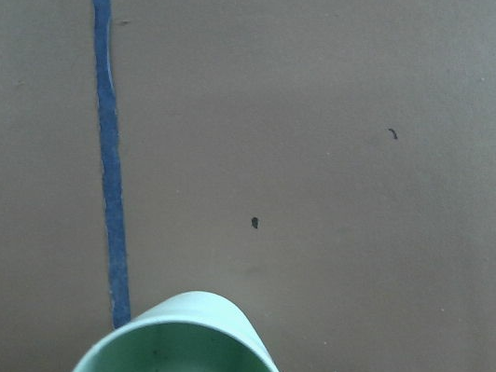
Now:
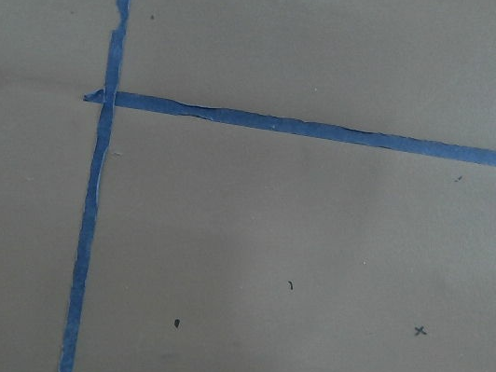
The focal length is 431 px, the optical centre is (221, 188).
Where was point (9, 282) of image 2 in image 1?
[23, 223]
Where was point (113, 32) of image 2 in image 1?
out of view
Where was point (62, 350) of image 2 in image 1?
[111, 297]
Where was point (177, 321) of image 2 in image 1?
[255, 219]
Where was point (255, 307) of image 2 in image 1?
[354, 174]
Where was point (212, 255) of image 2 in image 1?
[279, 121]
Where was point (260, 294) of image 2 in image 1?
[356, 155]
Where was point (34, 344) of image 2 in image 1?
[72, 299]
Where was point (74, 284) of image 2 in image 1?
[107, 205]
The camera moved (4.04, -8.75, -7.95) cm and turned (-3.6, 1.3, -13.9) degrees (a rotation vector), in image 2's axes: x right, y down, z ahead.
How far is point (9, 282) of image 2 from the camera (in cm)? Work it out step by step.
In image 1: (23, 223)
Lens distortion: small
Corrected for the turn = (23, 223) rotated by (3.6, -1.3, 13.9) degrees = (12, 146)
Shift in y = 146 - 282 = -136 px
Pixels from centre = 146 - 188 = -42 px
Depth = (focal length * move down - pixels from centre * move ahead) / shift = (431 * (-8.75) - (-42) * (-7.95)) / (-136) = (-3771.25 - 333.9) / (-136) = -4105.15 / (-136) = 30.2 cm
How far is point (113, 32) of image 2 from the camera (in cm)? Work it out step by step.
In image 1: out of view, so can't triangulate
Depth ~ 29.5 cm
